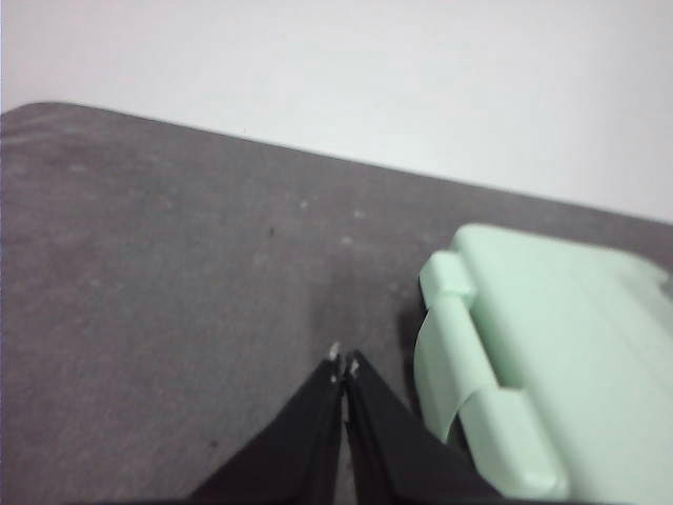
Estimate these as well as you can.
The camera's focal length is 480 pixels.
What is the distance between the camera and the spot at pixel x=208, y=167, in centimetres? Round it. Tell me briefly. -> The z-distance from the camera to the spot at pixel x=208, y=167 is 57 centimetres.
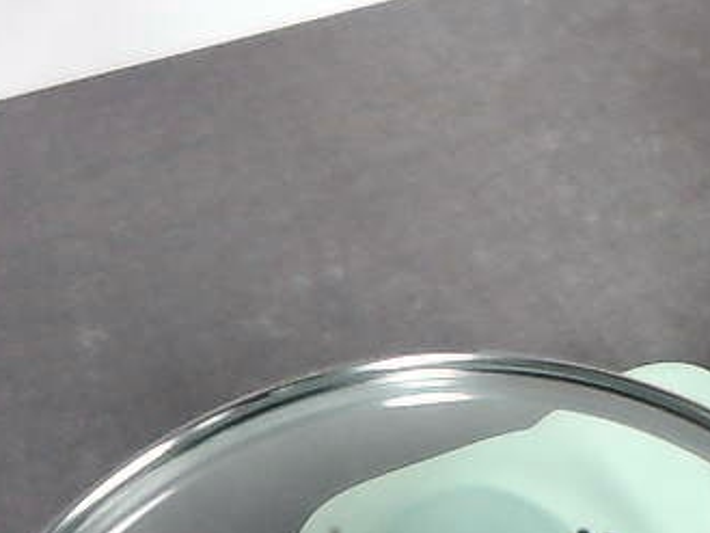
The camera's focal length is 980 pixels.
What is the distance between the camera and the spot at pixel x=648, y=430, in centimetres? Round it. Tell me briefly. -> The z-distance from the camera to the spot at pixel x=648, y=430 is 17 centimetres.
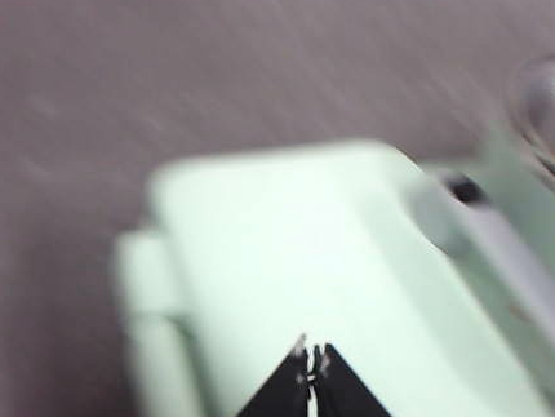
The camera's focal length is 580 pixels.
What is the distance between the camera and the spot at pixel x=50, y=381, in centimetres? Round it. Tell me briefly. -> The z-distance from the camera to the spot at pixel x=50, y=381 is 32 centimetres.
